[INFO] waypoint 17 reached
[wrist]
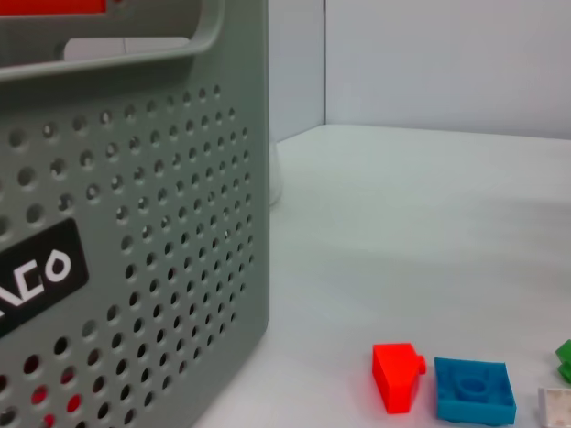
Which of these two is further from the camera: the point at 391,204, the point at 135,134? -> The point at 391,204 is further away.
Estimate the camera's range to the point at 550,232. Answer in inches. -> It's 17.2 in away.
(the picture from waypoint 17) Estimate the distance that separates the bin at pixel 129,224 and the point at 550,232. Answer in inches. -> Best guess: 14.2 in.
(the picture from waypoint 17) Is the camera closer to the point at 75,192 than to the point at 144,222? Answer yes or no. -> Yes.
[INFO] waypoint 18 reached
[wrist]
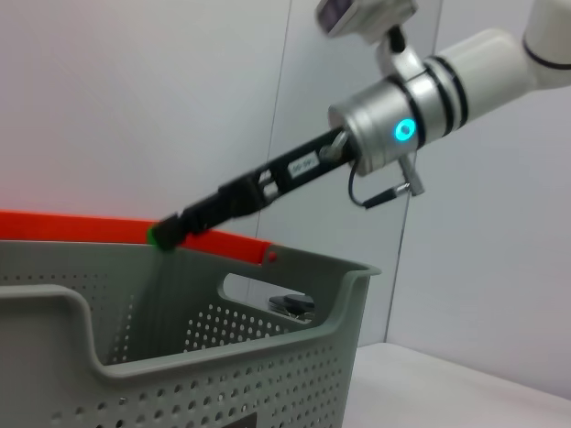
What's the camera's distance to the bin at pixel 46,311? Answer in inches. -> It's about 8.2 in away.
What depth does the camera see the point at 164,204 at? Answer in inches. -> Its depth is about 23.1 in.
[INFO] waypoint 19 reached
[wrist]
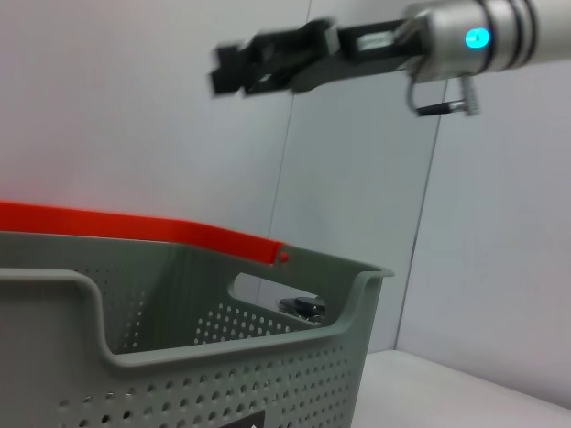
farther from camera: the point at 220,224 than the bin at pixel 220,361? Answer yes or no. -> Yes.
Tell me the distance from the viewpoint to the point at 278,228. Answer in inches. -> About 28.1 in.
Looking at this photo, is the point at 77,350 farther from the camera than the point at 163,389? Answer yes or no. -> No.
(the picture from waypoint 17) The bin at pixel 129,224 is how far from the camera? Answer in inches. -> Estimated at 7.2 in.
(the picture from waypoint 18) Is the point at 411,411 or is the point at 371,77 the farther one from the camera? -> The point at 371,77, I'd say.
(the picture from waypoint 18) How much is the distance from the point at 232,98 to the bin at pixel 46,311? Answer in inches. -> Just about 18.0 in.
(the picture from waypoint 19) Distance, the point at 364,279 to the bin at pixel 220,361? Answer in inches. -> Straight line: 5.2 in.
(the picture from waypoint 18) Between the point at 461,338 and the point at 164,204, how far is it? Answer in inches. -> Roughly 23.4 in.
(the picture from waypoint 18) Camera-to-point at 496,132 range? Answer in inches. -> The depth is 36.0 in.
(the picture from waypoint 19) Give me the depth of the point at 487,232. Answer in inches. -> It's roughly 36.4 in from the lens.
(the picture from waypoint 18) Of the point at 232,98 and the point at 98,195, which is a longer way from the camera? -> I'd go with the point at 232,98.
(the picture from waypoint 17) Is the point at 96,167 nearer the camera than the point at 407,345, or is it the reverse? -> The point at 96,167.
